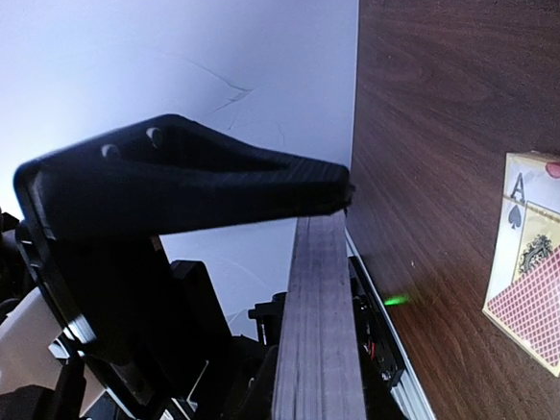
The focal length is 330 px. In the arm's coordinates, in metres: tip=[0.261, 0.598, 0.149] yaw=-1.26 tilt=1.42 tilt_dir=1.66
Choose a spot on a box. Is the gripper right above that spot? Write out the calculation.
Box: pixel (551, 283)
Where the gripper would land: (557, 301)
Gap right in the picture ≈ -0.005 m
Gap up in the picture ≈ 0.007 m
Picture right, in the arm's axes = (cos(yaw), sin(yaw)) = (cos(-1.26), sin(-1.26)) = (0.306, -0.952)
Picture up, in the arm's axes = (-sin(yaw), cos(yaw)) = (0.952, 0.306)
Move = gap right * picture right + gap up * picture up = -0.005 * (0.306, -0.952) + 0.007 * (0.952, 0.306) = (0.005, 0.007) m
New position = tip + move = (0.261, 0.598) + (0.005, 0.007) = (0.266, 0.605) m
Length of the move = sqrt(0.005^2 + 0.007^2) = 0.009 m
Lined up (within 0.02 m)? 0.009 < 0.02, so yes
